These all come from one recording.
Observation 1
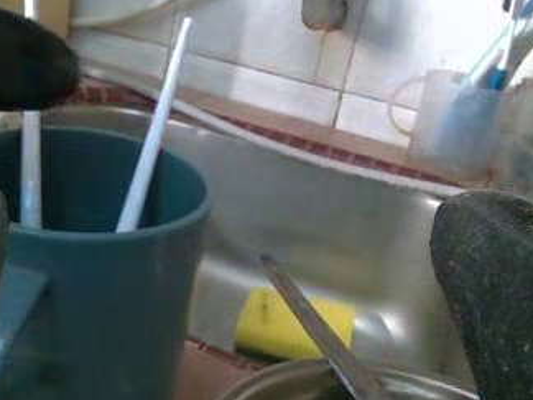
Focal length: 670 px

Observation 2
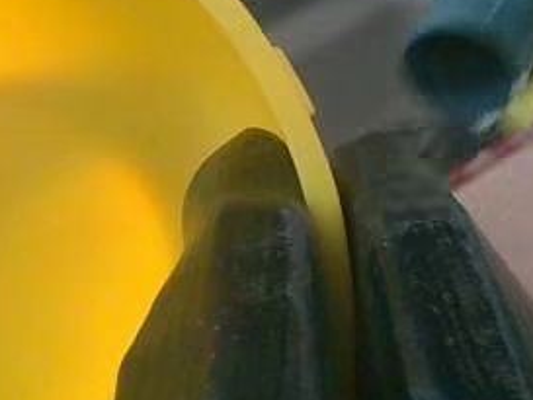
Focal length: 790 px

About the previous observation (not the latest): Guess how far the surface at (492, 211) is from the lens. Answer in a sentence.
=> It's roughly 9.3 cm from the lens.
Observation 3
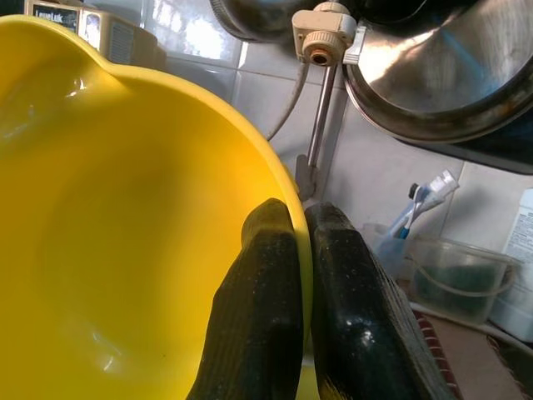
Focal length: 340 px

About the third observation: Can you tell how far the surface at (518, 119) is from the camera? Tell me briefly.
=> Close to 43.6 cm.
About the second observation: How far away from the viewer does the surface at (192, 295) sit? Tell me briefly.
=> 6.6 cm, roughly.
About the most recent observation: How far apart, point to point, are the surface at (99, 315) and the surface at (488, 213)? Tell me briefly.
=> roughly 54.6 cm
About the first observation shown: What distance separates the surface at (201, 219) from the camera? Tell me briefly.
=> About 18.3 cm from the camera.
